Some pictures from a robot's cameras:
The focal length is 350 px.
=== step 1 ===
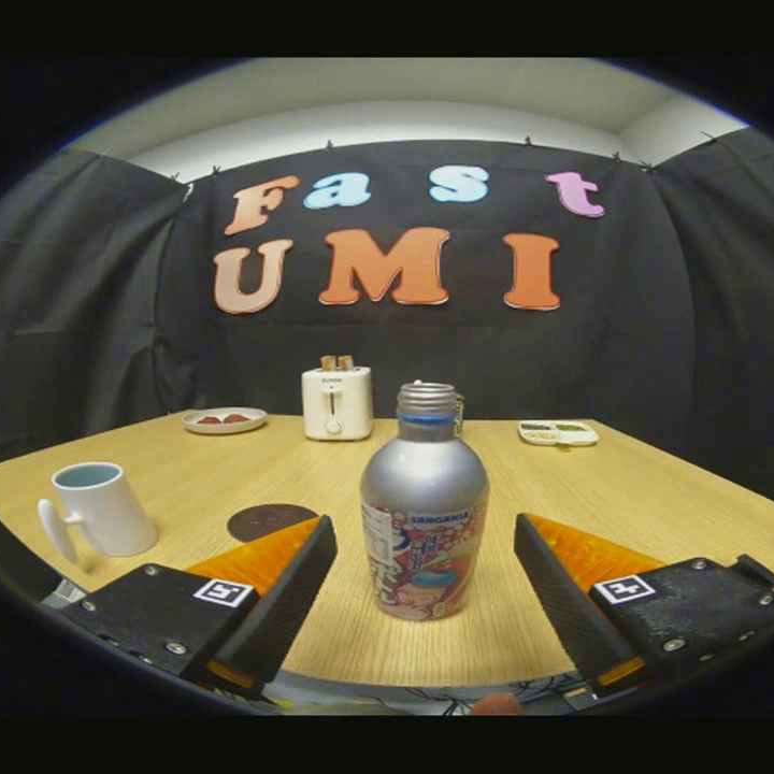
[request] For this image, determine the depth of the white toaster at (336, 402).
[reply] 70.0 centimetres
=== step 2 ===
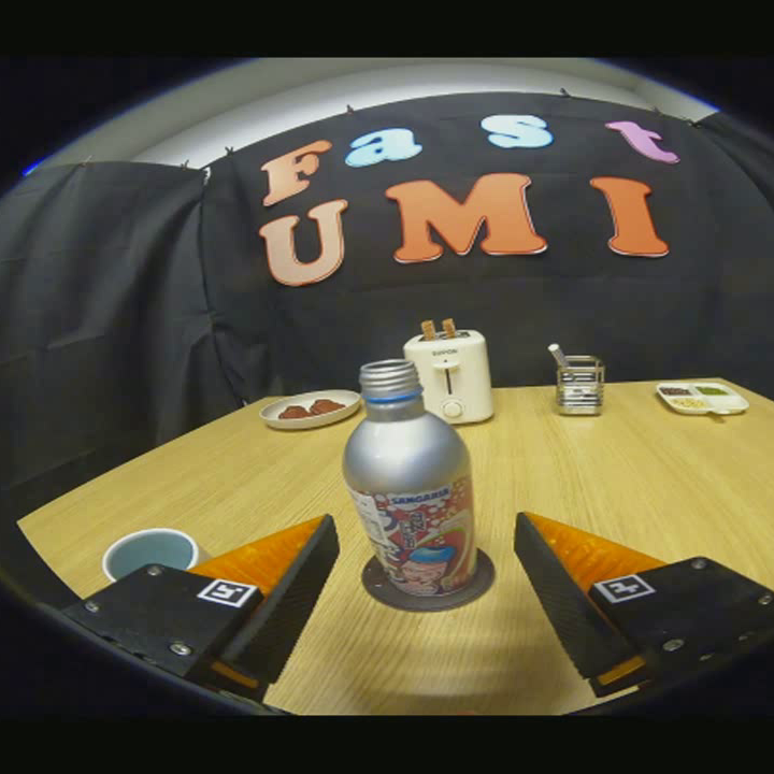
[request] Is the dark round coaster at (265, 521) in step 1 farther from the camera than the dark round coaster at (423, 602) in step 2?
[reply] yes
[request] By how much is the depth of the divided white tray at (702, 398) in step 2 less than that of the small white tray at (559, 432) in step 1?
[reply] 23.3 centimetres
